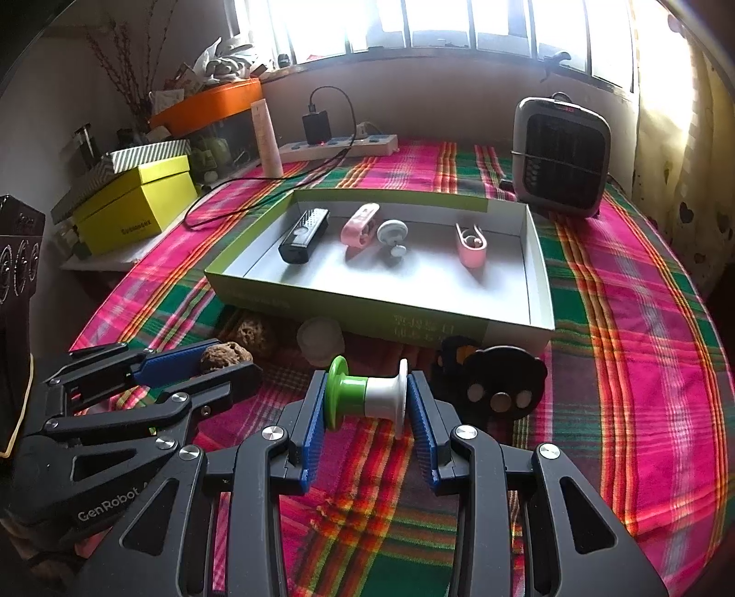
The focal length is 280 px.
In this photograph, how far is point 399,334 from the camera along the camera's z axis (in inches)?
6.38

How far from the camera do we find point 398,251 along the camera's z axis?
22.3cm

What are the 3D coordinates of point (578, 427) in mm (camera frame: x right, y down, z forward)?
(118, 66, 114)

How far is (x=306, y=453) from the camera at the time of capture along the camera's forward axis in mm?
72

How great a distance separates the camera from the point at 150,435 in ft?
0.240

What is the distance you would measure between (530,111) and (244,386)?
1.130 ft

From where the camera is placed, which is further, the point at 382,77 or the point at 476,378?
the point at 382,77

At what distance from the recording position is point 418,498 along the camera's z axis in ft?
0.356

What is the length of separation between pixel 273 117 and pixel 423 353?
699mm

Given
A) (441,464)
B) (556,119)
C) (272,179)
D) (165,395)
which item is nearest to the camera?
(441,464)

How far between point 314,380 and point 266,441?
3.8 centimetres

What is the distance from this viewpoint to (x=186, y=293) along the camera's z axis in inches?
9.49

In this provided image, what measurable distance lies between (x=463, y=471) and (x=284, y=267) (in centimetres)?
21.5

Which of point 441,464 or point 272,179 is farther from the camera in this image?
point 272,179

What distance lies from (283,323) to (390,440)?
11.1 centimetres

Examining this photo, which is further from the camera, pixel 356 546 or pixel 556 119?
pixel 556 119

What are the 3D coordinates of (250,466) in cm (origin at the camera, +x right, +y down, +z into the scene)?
(-3.1, 4.2, 6.2)

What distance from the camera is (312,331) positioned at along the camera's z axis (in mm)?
165

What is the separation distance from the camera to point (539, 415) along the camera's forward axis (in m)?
0.125

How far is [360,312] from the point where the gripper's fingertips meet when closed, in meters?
0.046

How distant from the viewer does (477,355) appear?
0.126 metres

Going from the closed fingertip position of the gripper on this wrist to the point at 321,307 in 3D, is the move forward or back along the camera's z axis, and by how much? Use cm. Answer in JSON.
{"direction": "forward", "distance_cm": 4.0}

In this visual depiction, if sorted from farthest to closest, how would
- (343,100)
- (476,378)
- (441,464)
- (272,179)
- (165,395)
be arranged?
(343,100) → (272,179) → (476,378) → (165,395) → (441,464)

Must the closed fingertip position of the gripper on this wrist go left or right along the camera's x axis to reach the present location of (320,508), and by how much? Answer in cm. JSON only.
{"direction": "left", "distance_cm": 2.3}

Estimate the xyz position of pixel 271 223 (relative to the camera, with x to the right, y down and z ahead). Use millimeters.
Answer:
(-93, -83, 260)

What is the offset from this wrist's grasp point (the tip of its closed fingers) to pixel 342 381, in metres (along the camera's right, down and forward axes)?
(-0.010, -0.007, -0.020)

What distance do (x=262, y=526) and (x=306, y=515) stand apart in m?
0.083
